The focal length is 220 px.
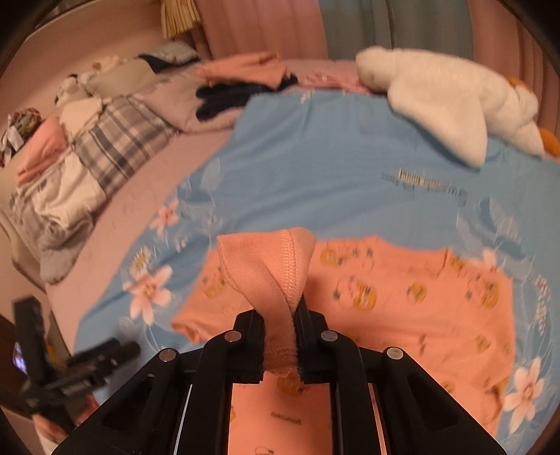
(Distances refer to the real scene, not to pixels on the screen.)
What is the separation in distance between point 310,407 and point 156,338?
0.719ft

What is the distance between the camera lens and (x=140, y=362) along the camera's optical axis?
0.224 m

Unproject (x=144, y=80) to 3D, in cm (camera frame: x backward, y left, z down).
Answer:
(-68.5, 66.5, -78.8)

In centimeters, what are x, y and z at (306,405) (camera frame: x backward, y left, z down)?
(-16.8, -2.7, 16.3)

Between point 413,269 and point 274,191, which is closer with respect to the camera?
point 413,269

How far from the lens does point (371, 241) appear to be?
267 mm

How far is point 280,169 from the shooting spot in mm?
409

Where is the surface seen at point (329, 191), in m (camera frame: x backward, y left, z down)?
(-0.335, -0.081, -0.078)

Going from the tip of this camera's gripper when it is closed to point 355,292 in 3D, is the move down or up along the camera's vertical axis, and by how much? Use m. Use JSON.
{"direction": "down", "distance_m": 0.023}

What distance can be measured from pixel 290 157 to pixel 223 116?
34.2cm

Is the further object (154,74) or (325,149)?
(154,74)

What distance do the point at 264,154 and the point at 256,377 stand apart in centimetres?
45.1

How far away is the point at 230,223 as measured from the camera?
327mm

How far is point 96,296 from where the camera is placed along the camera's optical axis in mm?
313

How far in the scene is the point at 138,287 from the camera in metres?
0.303

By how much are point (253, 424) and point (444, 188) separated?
0.445m

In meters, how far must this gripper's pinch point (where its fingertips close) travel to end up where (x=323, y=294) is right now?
0.125

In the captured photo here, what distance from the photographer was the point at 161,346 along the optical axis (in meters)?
0.237

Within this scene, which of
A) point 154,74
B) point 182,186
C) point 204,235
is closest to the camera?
point 204,235

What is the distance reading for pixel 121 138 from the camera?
0.548 m

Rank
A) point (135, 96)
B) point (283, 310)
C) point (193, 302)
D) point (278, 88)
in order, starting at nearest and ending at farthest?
point (283, 310) → point (193, 302) → point (278, 88) → point (135, 96)

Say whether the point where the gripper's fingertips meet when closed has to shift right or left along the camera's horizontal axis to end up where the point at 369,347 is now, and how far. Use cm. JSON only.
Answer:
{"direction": "right", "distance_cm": 9.3}

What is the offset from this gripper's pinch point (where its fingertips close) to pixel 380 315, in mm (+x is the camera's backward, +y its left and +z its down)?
(-80, -110, 46)

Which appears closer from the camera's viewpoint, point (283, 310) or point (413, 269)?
point (283, 310)

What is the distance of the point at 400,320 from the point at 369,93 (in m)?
0.558

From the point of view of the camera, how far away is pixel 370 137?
1.288ft

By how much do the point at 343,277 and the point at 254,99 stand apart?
1.723 ft
